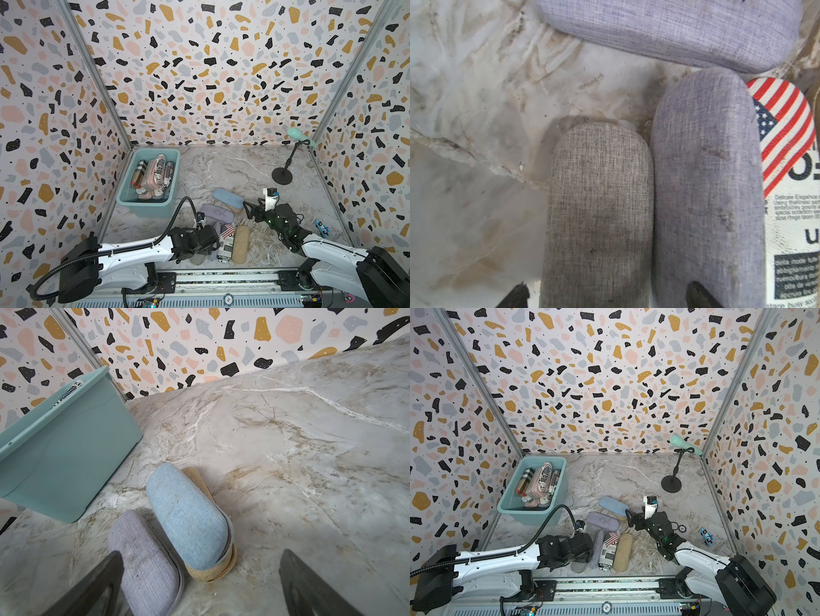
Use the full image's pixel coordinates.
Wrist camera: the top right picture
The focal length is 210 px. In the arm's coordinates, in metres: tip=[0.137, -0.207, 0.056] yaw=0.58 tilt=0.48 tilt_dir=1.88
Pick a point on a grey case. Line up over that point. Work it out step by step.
Grey case: at (598, 222)
Going straight down, the gripper lands at: (603, 284)
Gap right in the picture ≈ -0.002 m
Gap up in the picture ≈ 0.026 m
Picture right, in the arm's axes = (cos(yaw), sin(yaw)) = (cos(0.58), sin(0.58)) = (0.836, 0.548)
Picture up, in the arm's axes = (-sin(yaw), cos(yaw)) = (-0.548, 0.836)
Move = gap right × picture right + gap up × picture up = -0.002 × (0.836, 0.548) + 0.026 × (-0.548, 0.836) = (-0.016, 0.021) m
Target = tip + move = (0.137, -0.207) + (-0.016, 0.021) = (0.121, -0.186) m
Distance to move = √((-0.016)² + 0.021²) = 0.026 m
Lined up already (within 0.02 m)? 0.026 ≥ 0.02, so no
